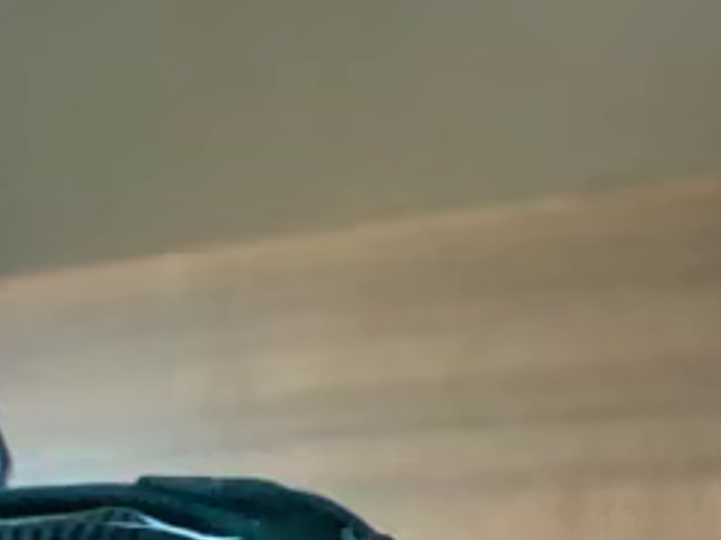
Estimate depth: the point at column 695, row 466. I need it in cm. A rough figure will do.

That's 67 cm.

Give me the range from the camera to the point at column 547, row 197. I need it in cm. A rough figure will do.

Estimated at 86 cm.

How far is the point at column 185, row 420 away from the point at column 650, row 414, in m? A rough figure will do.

It comes to 0.37 m.

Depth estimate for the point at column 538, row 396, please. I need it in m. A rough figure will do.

The camera is 0.74 m from the point at column 538, row 396.

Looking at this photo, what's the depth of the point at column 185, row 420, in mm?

Depth: 817 mm.

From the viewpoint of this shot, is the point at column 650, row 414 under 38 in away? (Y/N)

Y

